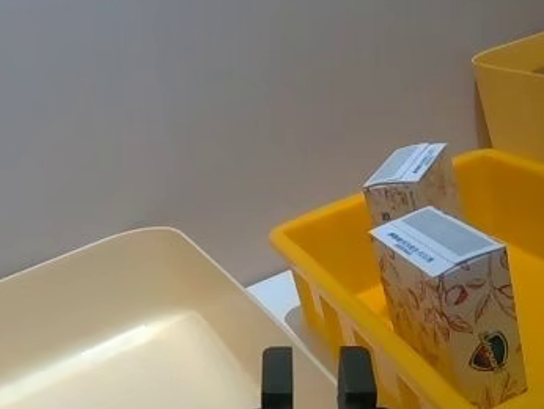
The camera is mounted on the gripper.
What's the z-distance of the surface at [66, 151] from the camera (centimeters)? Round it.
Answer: 44 centimeters
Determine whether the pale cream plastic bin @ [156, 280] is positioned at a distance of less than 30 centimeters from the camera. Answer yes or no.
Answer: no
